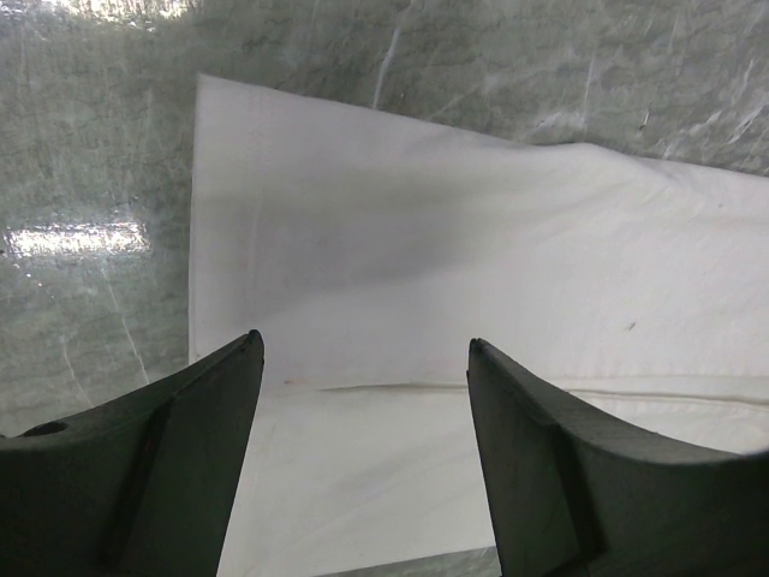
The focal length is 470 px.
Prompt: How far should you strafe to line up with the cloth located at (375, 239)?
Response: Right 0.2 centimetres

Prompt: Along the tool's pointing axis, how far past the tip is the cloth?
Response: 5.6 centimetres

